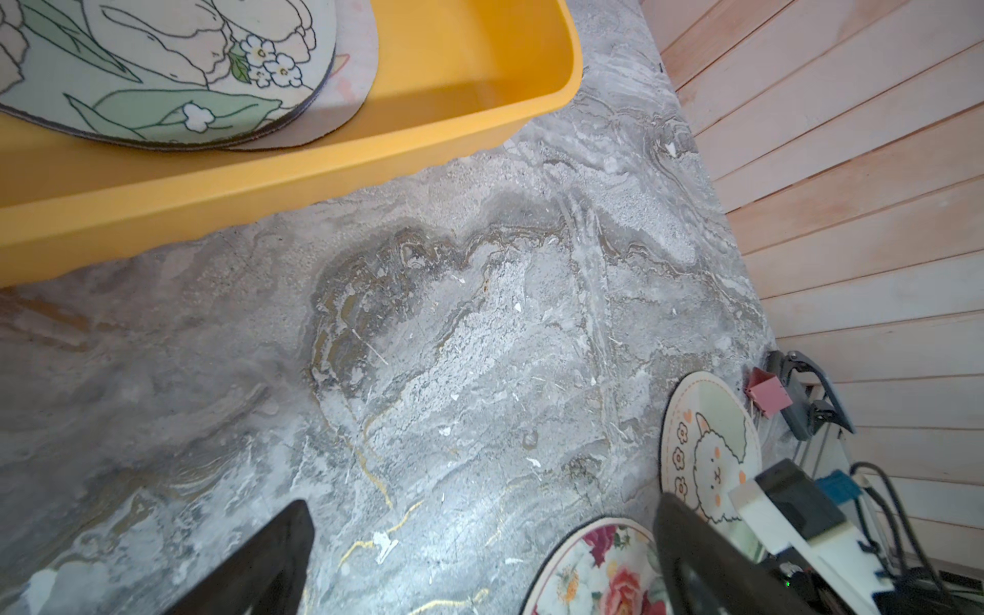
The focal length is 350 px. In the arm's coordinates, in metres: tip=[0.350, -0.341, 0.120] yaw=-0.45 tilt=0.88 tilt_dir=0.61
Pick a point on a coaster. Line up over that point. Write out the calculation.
Coaster: at (145, 73)
Spot straight below the gripper: (384, 466)
Error right in the image: about -0.120 m
Error up in the image: about 0.162 m
Image right, in the arm's axes = (cos(yaw), sin(yaw)) = (cos(-0.45), sin(-0.45)) = (0.900, -0.435)
Image up, in the arm's axes = (-sin(yaw), cos(yaw)) = (0.435, 0.900)
Move = error right * image right + error up * image up = -0.120 * (0.900, -0.435) + 0.162 * (0.435, 0.900) = (-0.038, 0.198) m
Target = tip + move = (0.350, -0.341) + (-0.038, 0.198) = (0.312, -0.143) m
Length of the move = sqrt((-0.038)^2 + 0.198^2) = 0.202 m
Lined up before moving (within 0.02 m)? 0.202 >= 0.02, so no
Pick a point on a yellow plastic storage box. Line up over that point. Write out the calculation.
Yellow plastic storage box: at (479, 62)
Spot straight below the gripper: (384, 466)
Error right in the image: about 0.048 m
Error up in the image: about 0.261 m
Image right, in the arm's axes = (cos(yaw), sin(yaw)) = (cos(-0.45), sin(-0.45)) = (0.900, -0.435)
Image up, in the arm's axes = (-sin(yaw), cos(yaw)) = (0.435, 0.900)
Move = error right * image right + error up * image up = 0.048 * (0.900, -0.435) + 0.261 * (0.435, 0.900) = (0.157, 0.214) m
Target = tip + move = (0.350, -0.341) + (0.157, 0.214) = (0.507, -0.127) m
Length of the move = sqrt(0.157^2 + 0.214^2) = 0.265 m
Lined up before moving (within 0.02 m)? 0.265 >= 0.02, so no
